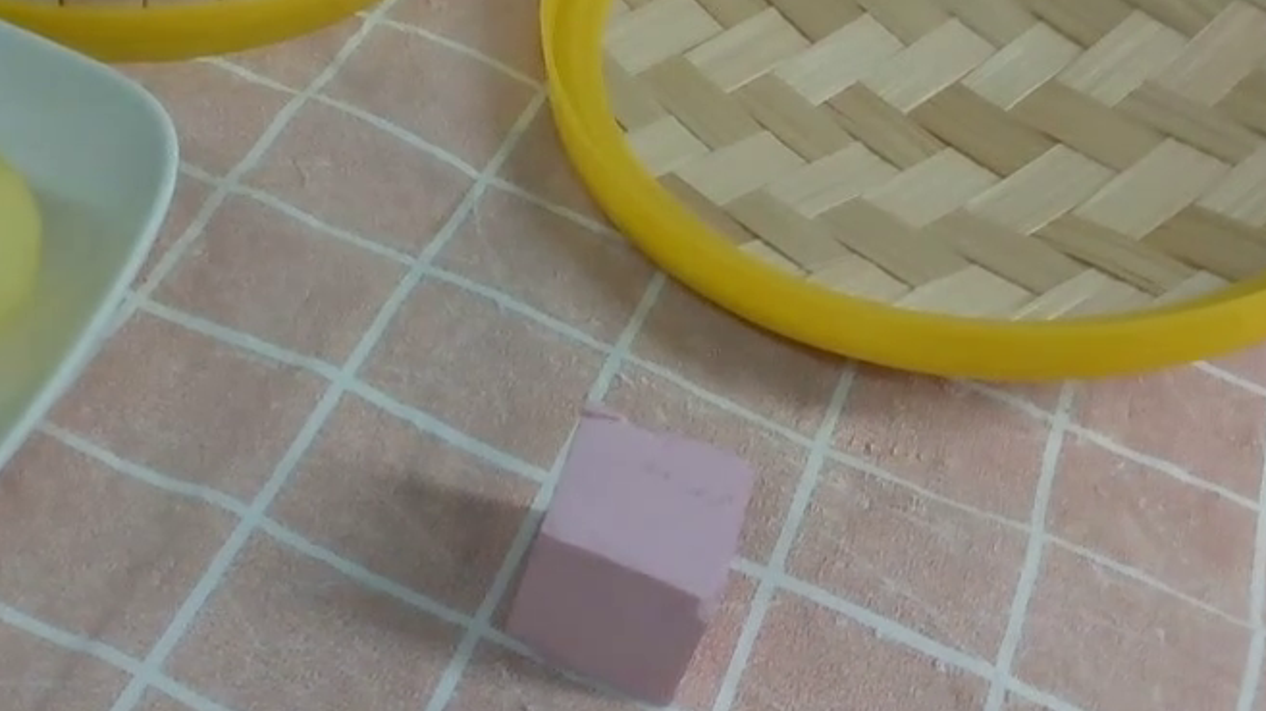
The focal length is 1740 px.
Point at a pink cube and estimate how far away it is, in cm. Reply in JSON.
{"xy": [634, 546], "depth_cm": 30.7}
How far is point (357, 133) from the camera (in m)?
0.416
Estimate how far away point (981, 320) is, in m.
0.369
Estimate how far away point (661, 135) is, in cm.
42.8
